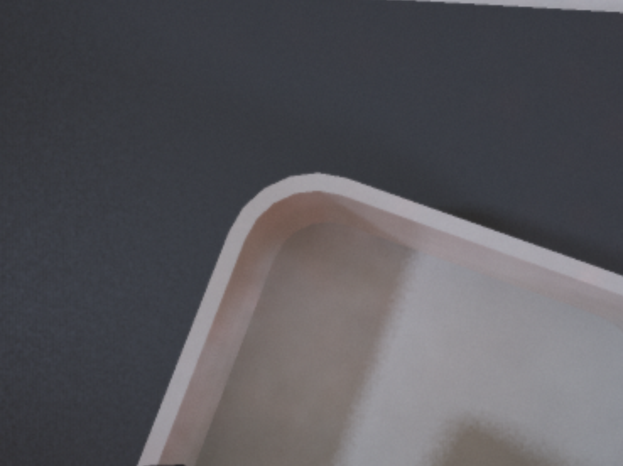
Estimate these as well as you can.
Need to know if the spot at (276, 146) is further from the camera than the tray at (443, 465). yes
Let me know the depth of the spot at (144, 205). A rough figure will do. It's 18 cm away.
Quick one: depth of the spot at (353, 156)? A rough figure will do. 18 cm, roughly.
If I'm looking through this camera, how far away is the spot at (68, 328)? A rough figure will do. Somewhere near 18 cm.
What's the range from the camera to the spot at (605, 31)? A rough figure will do. 18 cm, roughly.
Looking at this photo, what's the depth of the spot at (76, 260)? A rough figure will do. Estimated at 18 cm.
is the camera less than 8 cm away from the spot at (399, 260) no
